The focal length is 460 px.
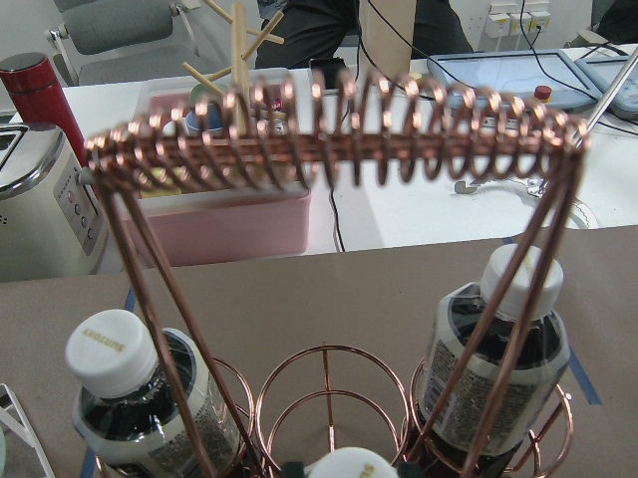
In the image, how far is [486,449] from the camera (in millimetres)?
241

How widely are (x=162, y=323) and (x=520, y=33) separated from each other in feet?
8.012

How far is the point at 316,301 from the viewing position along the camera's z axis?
1.497ft

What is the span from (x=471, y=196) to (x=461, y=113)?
67.3 centimetres

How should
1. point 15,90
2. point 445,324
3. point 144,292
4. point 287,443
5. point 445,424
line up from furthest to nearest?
point 15,90
point 287,443
point 445,424
point 445,324
point 144,292

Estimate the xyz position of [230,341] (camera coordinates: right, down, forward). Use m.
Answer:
(-0.082, 0.092, 0.427)

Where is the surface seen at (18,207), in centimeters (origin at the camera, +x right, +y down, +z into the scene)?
(-31.8, -3.6, 48.9)

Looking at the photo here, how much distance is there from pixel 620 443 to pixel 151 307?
0.385 m

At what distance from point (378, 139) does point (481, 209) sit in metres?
0.658

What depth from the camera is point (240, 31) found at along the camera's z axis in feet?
2.303

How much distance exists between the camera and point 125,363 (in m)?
0.172

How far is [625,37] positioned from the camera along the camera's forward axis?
142.2 cm

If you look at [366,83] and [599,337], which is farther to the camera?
[599,337]

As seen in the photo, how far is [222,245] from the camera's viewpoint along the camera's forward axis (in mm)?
608

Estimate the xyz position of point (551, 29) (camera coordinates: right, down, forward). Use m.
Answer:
(1.175, -1.076, 2.338)

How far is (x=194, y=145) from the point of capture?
3.34 inches

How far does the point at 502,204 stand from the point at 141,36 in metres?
1.826

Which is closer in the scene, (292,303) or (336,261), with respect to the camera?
(292,303)

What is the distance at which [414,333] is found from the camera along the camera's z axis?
0.426 metres

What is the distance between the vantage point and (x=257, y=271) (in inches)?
19.16

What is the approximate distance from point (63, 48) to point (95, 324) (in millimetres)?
2073

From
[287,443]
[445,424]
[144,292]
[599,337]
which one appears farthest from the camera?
[599,337]

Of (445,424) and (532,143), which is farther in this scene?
(445,424)
